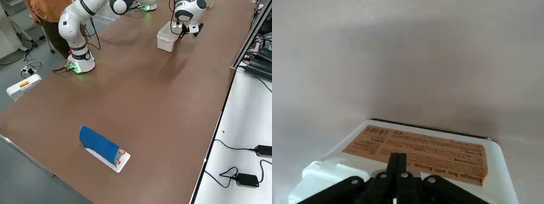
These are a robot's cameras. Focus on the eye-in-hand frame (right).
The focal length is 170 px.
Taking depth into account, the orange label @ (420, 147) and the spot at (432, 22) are 0.140m apart.
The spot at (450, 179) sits 0.150m from the camera.
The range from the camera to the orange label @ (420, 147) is 0.191m.
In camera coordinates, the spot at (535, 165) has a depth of 0.210m.
